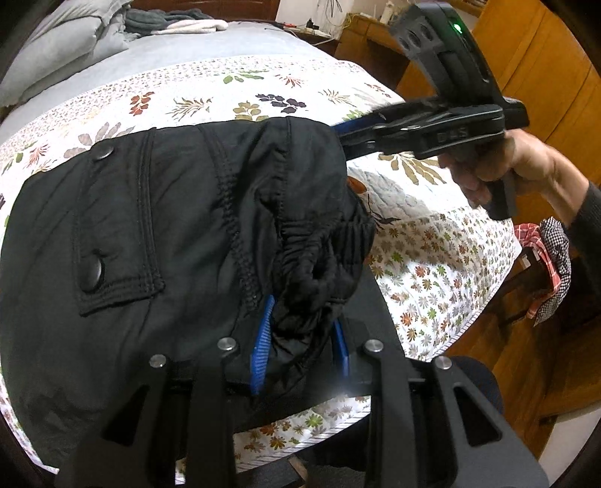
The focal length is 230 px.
Operator: Of the point at (415,128) and the point at (315,438), which has the smaller depth?
Robot: point at (415,128)
Operator: please estimate depth for the point at (438,249)
In cm, please. Leave out the unit.
Robot: 25.0
Operator: checking depth order, the point at (282,158) or the bed @ (432,255) nearer the camera?
Robot: point at (282,158)
Operator: the depth at the point at (357,346), in cm? Leave out the unit.
Robot: 8.2
Operator: How far back from the lens is the point at (263,73), in cm? Leave out the unit.
Robot: 40.8
Operator: Are the camera and the point at (392,76) separated by more than 100 centimeters?
Robot: Yes
Operator: Based on this photo, what's the distance between the bed @ (432,255) and the point at (392,76), in cm? Leave out the unit.
Robot: 209.9
